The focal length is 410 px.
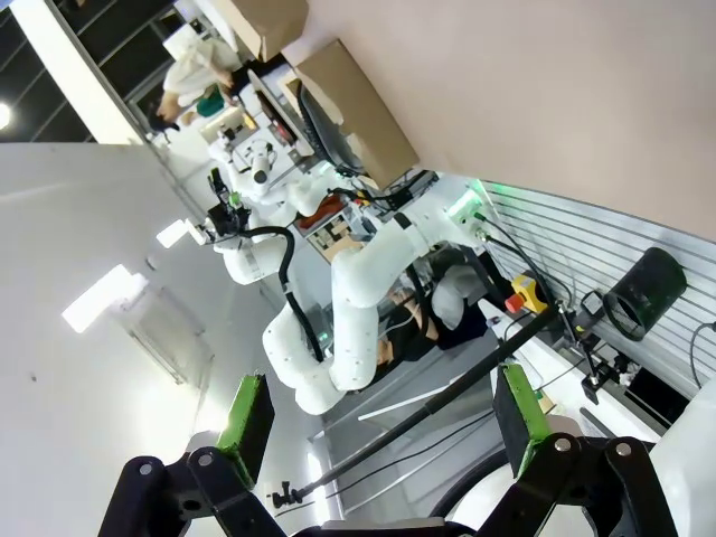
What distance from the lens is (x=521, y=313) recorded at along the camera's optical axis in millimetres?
964

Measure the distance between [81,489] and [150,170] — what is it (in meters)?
4.824

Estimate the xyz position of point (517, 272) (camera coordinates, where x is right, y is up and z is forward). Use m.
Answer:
(0.427, 0.011, 1.031)

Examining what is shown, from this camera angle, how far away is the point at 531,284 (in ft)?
2.959

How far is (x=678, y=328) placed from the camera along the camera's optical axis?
47.7 cm

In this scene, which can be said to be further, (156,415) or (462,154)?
(156,415)

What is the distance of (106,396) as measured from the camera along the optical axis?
6.751ft

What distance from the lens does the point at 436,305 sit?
2.866 metres

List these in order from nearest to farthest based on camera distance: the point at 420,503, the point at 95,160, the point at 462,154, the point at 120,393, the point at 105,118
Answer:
the point at 462,154 < the point at 120,393 < the point at 420,503 < the point at 95,160 < the point at 105,118

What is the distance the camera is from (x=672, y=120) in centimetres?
16.4

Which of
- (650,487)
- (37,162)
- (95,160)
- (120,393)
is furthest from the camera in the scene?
(95,160)

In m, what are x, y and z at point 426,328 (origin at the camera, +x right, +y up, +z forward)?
(0.497, -0.370, 2.871)

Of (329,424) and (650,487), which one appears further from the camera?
(329,424)

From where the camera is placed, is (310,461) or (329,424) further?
(329,424)

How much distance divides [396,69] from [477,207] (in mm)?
494

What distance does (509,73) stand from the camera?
0.279 metres

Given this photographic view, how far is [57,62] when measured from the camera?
4.785 metres

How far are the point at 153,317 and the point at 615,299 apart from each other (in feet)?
11.013

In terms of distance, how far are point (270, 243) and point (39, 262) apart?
2.132 metres

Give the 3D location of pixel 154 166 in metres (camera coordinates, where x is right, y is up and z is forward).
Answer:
(-3.058, 1.671, 5.484)

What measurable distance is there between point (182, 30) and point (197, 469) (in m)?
6.101

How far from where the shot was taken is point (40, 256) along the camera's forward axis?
2.169 meters

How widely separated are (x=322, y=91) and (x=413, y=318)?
93.89 inches
